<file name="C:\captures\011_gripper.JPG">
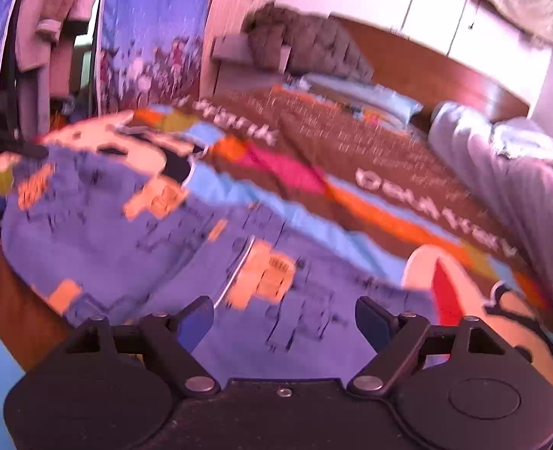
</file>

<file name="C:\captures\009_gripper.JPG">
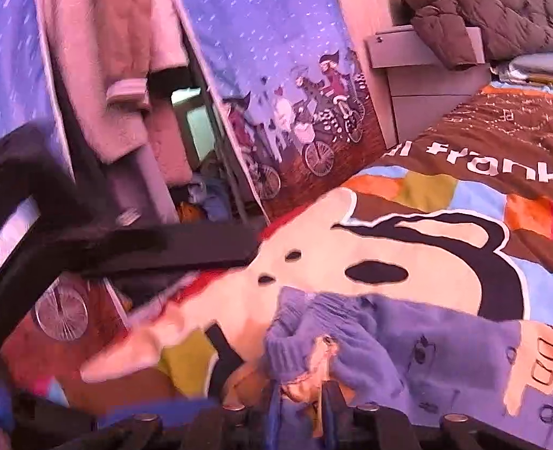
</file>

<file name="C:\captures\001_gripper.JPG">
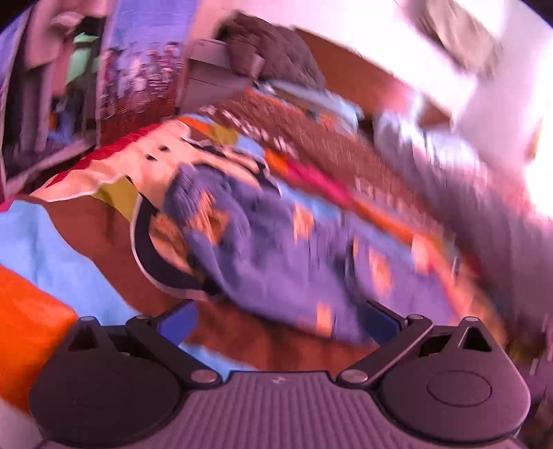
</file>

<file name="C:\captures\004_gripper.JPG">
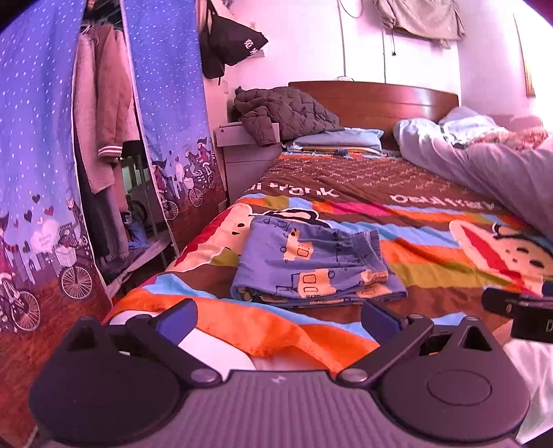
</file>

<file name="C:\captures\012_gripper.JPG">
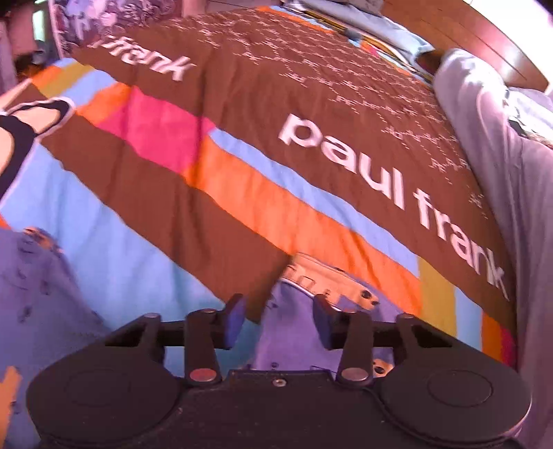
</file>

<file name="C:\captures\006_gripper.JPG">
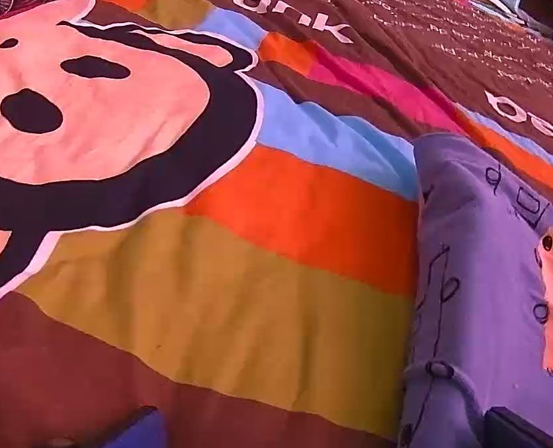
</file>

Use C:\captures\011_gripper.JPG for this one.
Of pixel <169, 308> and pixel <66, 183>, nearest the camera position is pixel <169, 308>.
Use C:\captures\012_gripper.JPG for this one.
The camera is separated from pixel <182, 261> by 179 mm.
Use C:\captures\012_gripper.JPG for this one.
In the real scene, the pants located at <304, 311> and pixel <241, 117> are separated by 233 mm, point to point.
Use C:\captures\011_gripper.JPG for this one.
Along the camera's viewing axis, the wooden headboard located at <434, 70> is 1405 mm out.
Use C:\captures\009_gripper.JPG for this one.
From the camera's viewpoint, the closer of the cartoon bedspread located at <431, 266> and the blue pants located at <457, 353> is the blue pants.
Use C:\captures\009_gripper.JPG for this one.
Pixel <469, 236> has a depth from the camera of 340 mm.
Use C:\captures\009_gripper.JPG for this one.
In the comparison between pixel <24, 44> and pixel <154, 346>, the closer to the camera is pixel <154, 346>.
